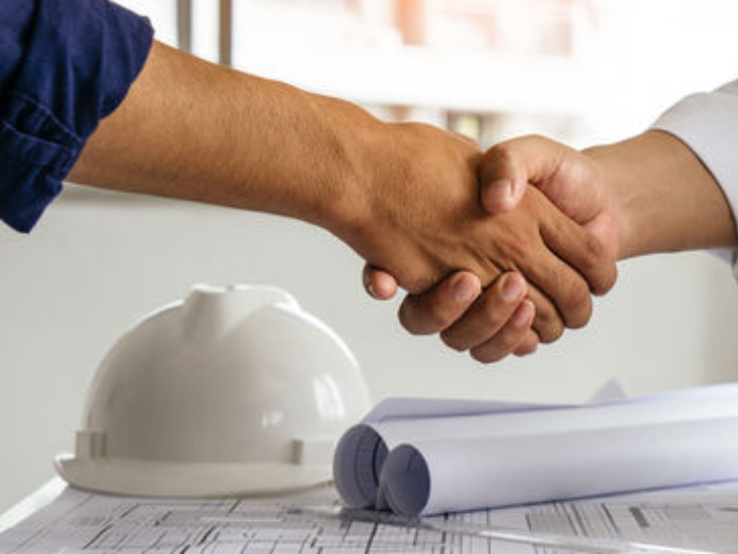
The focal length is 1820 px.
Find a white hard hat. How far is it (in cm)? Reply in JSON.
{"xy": [217, 400], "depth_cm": 130.9}
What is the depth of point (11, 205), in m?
1.12
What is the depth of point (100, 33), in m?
1.12
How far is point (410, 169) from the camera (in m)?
1.35
